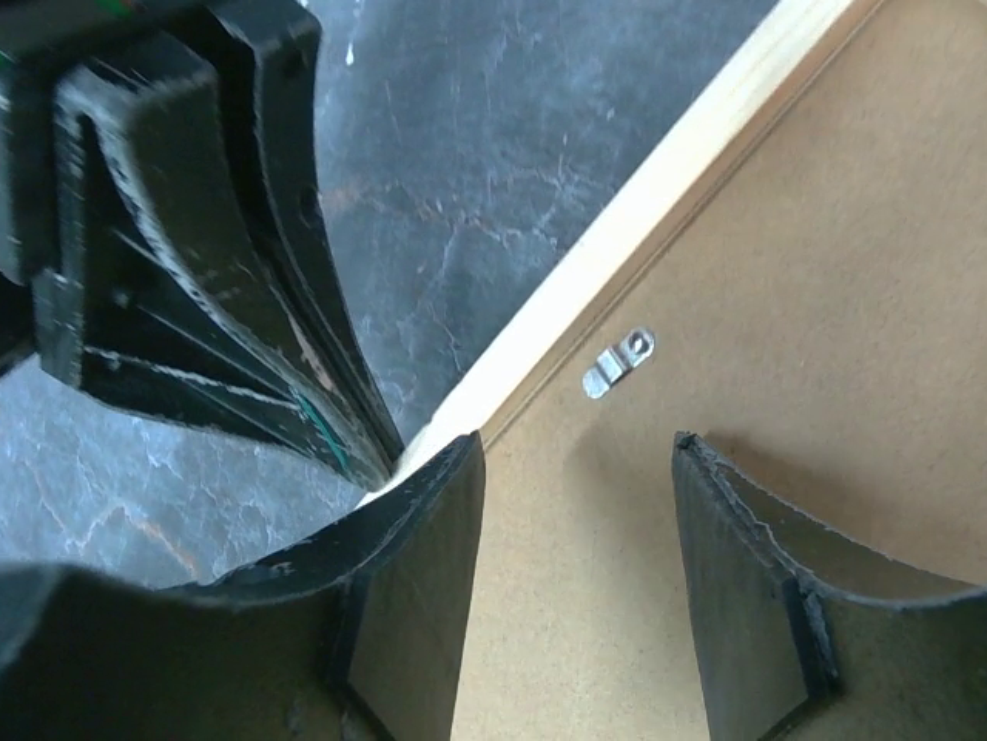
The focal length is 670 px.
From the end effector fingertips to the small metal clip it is 2.9 cm.
